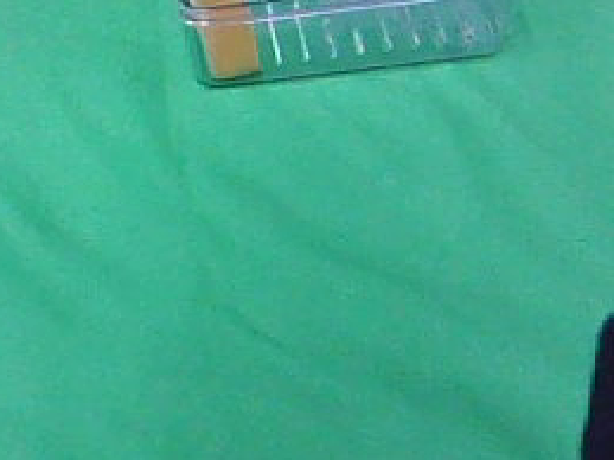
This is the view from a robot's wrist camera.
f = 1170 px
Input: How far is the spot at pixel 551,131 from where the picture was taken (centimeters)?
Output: 45.3
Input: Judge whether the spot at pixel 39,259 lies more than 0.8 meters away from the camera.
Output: Nope
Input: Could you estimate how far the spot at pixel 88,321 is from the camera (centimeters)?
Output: 39.9
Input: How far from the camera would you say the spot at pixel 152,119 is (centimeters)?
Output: 44.5
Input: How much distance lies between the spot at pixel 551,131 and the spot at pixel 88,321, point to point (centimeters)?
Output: 18.6
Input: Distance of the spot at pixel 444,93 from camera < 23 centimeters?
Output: Nope
